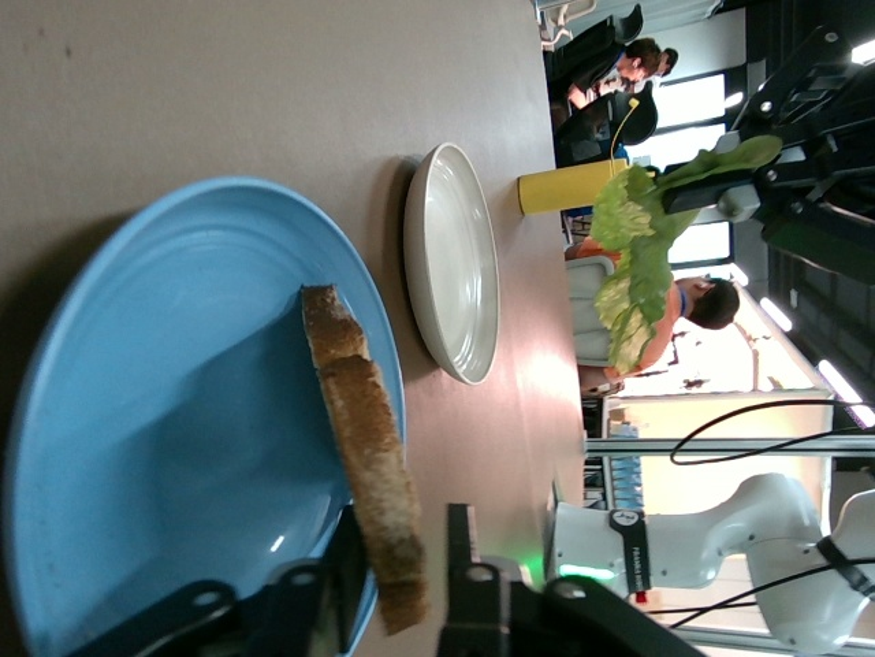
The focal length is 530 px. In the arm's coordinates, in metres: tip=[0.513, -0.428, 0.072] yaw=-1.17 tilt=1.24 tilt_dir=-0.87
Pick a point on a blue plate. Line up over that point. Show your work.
Blue plate: at (174, 461)
Going straight down, the gripper lands at: (217, 524)
Error right in the image ≈ -0.021 m
Error up in the image ≈ 0.023 m
Image right, in the arm's axes = (cos(yaw), sin(yaw)) = (cos(-1.17), sin(-1.17)) = (0.390, -0.921)
Image up, in the arm's axes = (-sin(yaw), cos(yaw)) = (0.921, 0.390)
Move = error right * image right + error up * image up = -0.021 * (0.390, -0.921) + 0.023 * (0.921, 0.390) = (0.013, 0.028) m
Target = tip + move = (0.513, -0.428) + (0.013, 0.028) = (0.526, -0.400) m
Length of the move = sqrt(0.013^2 + 0.028^2) = 0.031 m
Lined up before moving (within 0.02 m)? 0.031 >= 0.02, so no
